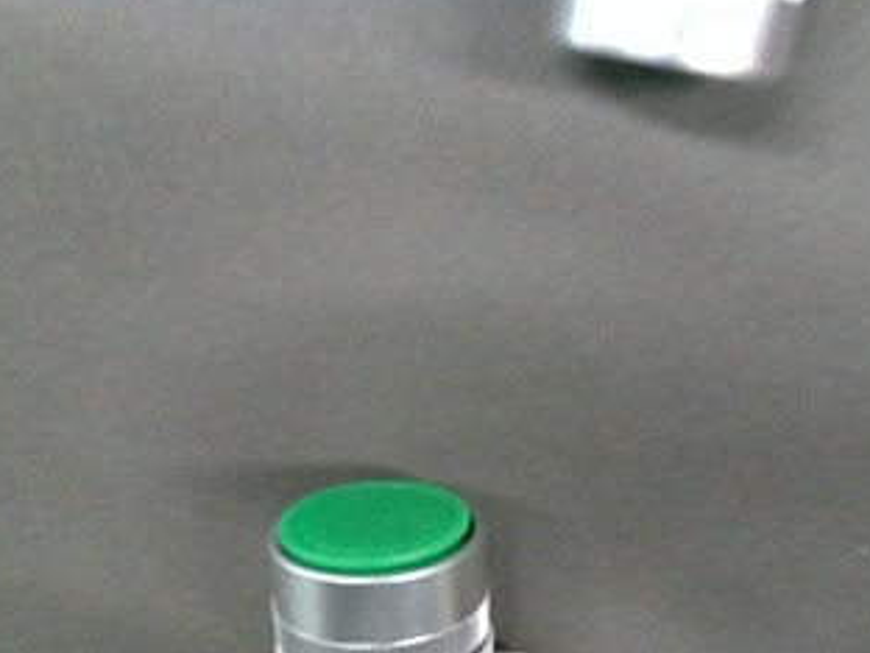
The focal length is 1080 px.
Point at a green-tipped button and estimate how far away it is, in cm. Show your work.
Location: (369, 528)
Edge pixels: (280, 528), (472, 528)
Size in pixels = 472 - 280 = 192 px
Actual size ~ 2.4 cm
Distance from the camera = focal length * actual size / size in pixels = 1080 * 2.4 / 192 = 13.5 cm
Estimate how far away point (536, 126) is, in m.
0.137
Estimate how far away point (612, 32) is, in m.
0.115
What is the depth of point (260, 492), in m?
0.156
